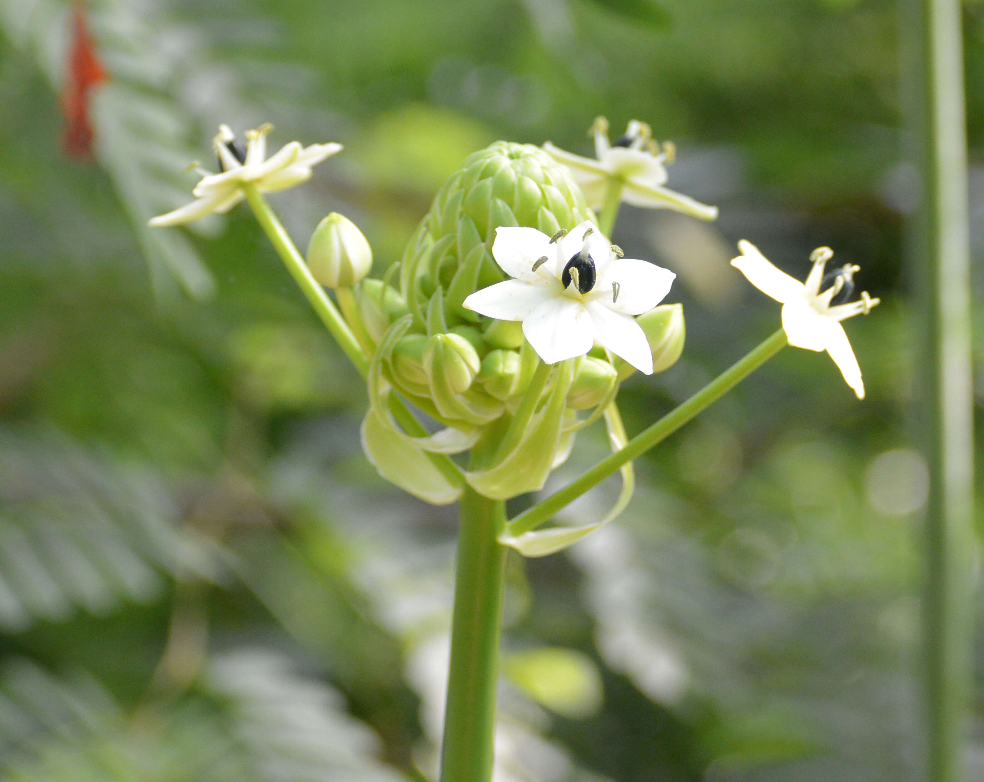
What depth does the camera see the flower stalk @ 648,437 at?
I'd say 17 cm.
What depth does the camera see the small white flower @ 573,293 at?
I'd say 16 cm.
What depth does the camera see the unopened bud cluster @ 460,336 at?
I'd say 17 cm.
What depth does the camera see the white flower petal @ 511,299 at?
I'd say 16 cm.
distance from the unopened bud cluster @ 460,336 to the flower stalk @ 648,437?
Estimated: 3 cm.
